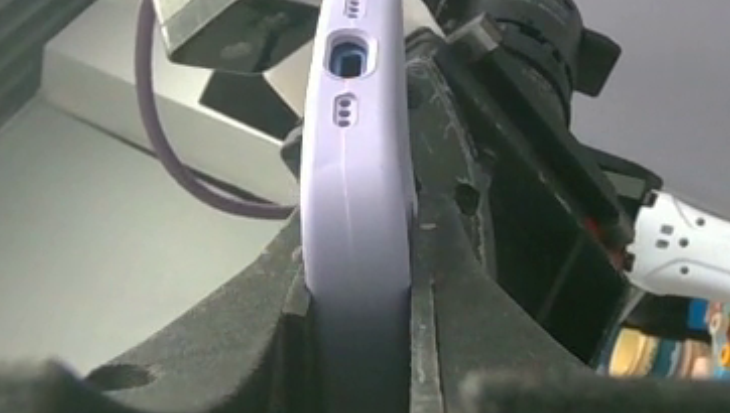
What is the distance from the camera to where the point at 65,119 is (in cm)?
358.5

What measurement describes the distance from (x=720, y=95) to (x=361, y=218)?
0.745 m

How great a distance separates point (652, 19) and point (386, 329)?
0.703 meters

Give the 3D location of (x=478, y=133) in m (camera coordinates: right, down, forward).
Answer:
(0.033, -0.021, 0.254)

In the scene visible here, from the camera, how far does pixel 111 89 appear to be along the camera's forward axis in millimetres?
3442

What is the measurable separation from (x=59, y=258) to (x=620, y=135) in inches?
108.83

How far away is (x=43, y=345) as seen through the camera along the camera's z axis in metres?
3.055

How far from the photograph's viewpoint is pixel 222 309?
0.314ft

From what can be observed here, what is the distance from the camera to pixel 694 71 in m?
0.759

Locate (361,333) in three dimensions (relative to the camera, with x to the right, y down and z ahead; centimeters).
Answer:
(0.0, 1.4, 10.4)

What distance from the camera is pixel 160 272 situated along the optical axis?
10.729ft

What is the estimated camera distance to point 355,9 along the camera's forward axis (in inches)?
4.83

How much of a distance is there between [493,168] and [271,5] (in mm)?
80

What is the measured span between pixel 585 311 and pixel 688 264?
1.092 feet

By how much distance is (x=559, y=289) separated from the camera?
26.6 cm

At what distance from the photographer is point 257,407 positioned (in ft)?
0.227

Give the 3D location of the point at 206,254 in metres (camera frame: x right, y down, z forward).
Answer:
(-0.585, 0.170, 3.347)
